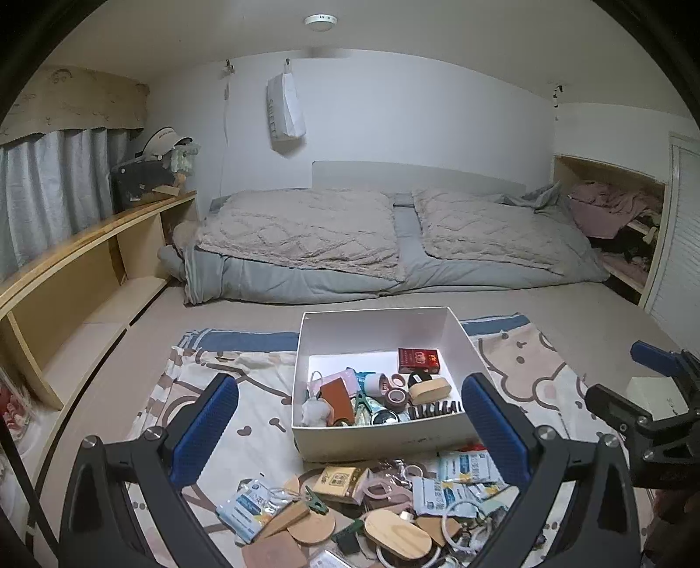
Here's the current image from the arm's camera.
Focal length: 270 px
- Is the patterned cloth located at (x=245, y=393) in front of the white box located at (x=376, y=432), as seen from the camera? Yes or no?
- no
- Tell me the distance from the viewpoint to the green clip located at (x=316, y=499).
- around 28.8 centimeters
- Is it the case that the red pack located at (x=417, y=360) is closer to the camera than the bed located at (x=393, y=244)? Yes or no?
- yes
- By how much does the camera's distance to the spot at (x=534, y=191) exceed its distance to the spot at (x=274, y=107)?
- around 33.5 centimeters
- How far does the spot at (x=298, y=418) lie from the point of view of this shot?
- around 36.3 centimeters
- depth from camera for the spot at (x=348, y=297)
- around 84.3 centimeters
